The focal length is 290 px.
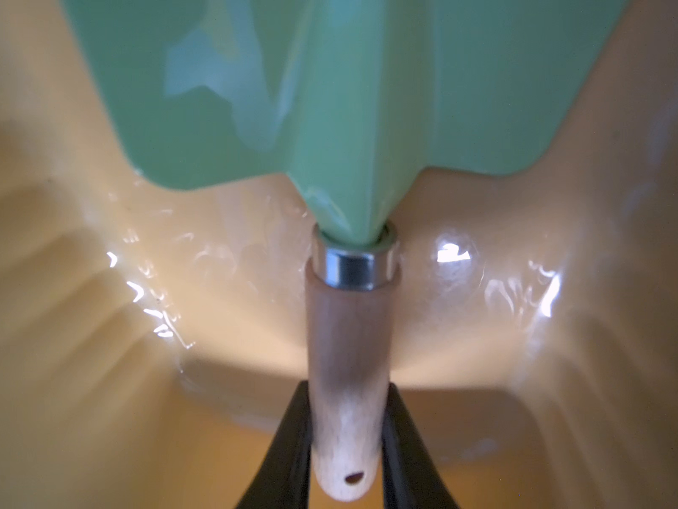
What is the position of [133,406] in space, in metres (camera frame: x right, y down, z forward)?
(-0.076, 0.052, 0.107)

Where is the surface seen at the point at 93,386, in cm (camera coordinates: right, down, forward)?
(-8.0, 4.0, 9.4)

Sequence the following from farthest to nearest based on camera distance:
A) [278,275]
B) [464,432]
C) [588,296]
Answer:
1. [464,432]
2. [278,275]
3. [588,296]

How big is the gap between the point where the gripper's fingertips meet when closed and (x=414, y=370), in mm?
24

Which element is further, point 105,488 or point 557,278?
point 105,488

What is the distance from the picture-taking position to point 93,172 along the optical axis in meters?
0.075

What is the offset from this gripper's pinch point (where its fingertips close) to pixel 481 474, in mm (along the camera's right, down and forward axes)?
(45, 24, 6)

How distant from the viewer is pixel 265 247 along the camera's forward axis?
0.081 meters

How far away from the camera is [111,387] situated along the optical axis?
0.100m

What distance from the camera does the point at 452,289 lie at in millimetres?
78

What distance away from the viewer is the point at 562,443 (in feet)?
0.261

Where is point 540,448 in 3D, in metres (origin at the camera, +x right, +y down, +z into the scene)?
(0.059, 0.053, 0.088)

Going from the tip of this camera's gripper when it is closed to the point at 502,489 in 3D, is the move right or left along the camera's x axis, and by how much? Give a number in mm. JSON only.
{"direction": "right", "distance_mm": 49}

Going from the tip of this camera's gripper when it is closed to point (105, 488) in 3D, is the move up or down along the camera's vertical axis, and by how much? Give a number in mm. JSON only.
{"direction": "down", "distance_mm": 26}

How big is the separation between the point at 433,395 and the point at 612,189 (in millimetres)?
79

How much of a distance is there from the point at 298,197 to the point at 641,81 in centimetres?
6.5

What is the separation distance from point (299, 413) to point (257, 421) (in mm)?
67

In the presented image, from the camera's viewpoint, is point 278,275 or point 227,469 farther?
point 227,469

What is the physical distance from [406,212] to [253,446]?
0.116 meters

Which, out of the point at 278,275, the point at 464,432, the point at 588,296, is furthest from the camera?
the point at 464,432

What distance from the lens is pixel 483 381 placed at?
9.5 cm

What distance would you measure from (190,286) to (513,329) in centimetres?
10.1

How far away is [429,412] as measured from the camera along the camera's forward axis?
0.110 metres

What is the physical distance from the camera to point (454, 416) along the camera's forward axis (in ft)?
0.351

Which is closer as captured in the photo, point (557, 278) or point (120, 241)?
point (557, 278)

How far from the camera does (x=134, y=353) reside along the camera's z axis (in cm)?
10.6

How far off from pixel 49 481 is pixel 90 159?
0.089 metres
